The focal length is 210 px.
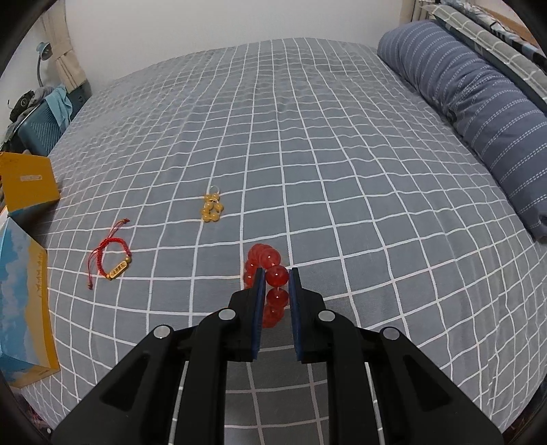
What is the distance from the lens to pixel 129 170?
1.004 feet

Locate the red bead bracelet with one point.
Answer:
[269, 269]

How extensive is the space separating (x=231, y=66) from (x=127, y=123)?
0.391 m

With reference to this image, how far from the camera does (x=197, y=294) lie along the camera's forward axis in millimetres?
181

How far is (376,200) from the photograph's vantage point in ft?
0.782

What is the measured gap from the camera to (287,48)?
589 millimetres

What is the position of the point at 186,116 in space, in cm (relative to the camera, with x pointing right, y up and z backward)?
(-20.8, 24.0, -40.2)

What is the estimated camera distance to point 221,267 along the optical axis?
199 millimetres

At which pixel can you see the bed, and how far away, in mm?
(308, 137), 330 mm

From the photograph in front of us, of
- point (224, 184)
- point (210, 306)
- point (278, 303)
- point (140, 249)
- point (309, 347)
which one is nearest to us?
point (309, 347)

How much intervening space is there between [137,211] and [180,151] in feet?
0.439

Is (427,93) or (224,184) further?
(427,93)

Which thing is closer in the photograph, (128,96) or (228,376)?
(228,376)

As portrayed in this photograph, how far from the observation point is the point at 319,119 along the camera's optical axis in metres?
0.368

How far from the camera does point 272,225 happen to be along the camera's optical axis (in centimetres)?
22.5

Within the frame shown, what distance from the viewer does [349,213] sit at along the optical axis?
0.750ft

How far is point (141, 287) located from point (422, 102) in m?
0.776

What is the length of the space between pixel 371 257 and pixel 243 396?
0.177m

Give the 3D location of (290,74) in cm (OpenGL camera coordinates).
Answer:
(3.5, 44.5, -52.0)
